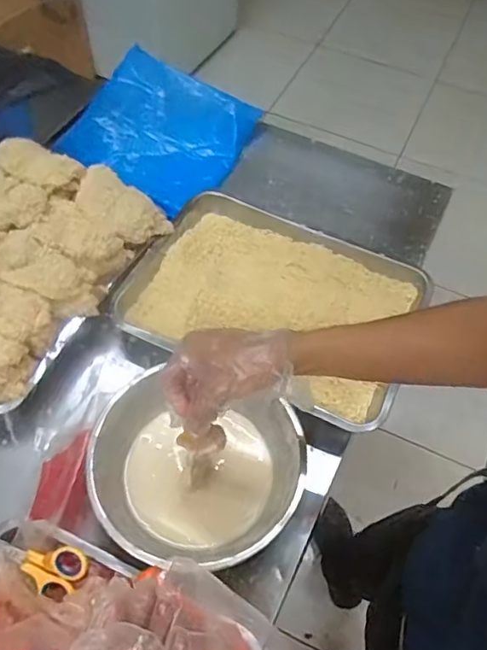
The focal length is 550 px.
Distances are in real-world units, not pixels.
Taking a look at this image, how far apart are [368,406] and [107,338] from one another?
14.46 inches

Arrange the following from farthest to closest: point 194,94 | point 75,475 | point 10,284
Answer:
1. point 194,94
2. point 10,284
3. point 75,475

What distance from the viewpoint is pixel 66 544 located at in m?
0.57

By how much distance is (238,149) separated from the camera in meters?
0.94

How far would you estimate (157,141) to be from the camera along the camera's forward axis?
95.9cm

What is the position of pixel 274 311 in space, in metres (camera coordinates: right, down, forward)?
(0.042, -0.019, 0.745)

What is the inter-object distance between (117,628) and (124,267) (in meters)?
0.52

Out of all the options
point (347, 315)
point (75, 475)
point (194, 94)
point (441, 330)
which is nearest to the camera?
point (441, 330)

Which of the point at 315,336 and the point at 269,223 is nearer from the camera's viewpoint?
the point at 315,336

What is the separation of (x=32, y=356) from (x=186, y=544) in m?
0.29

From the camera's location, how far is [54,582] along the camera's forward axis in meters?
0.54

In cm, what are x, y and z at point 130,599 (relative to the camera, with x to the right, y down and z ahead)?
(-7.2, 17.6, 35.1)

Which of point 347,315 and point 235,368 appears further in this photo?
point 347,315

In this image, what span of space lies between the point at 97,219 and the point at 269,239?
25.7 cm

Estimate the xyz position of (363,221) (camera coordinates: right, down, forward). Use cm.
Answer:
(19.6, -16.9, 89.2)

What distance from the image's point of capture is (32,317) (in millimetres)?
658

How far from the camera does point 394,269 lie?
0.80 m

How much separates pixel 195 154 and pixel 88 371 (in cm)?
43.6

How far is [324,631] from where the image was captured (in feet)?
4.34

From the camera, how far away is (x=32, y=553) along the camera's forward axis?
54.9 centimetres

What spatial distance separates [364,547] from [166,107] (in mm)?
1085

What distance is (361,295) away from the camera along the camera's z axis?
0.78 metres
